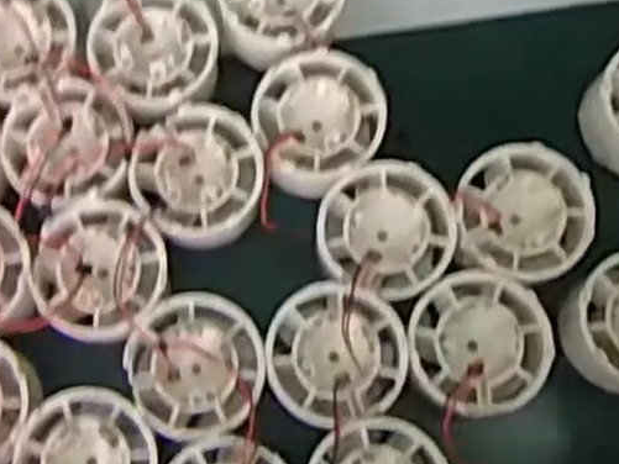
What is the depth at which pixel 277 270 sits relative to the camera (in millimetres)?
411

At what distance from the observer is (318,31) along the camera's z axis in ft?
1.269

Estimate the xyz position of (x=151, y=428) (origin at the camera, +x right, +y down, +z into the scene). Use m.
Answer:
(-0.058, 0.072, 0.343)

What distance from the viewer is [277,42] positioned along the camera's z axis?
0.379 m

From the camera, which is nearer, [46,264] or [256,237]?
[46,264]

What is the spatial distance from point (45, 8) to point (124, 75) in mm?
44

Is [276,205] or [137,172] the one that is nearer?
[137,172]

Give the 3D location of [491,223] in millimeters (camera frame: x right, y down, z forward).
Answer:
(70, -3, 372)

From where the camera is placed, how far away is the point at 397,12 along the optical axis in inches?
16.84

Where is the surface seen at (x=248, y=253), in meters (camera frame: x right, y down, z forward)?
(-0.026, 0.009, 0.405)

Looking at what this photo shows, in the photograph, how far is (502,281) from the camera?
0.363 metres

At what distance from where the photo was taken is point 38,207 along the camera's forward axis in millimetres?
352

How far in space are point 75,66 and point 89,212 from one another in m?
0.063

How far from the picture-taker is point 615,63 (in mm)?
385

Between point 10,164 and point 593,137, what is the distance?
9.41 inches

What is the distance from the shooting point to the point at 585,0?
428mm

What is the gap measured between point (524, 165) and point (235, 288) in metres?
0.129

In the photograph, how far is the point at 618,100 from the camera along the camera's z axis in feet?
1.259

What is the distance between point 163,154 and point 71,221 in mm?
45

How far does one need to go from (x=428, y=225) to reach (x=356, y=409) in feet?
0.248
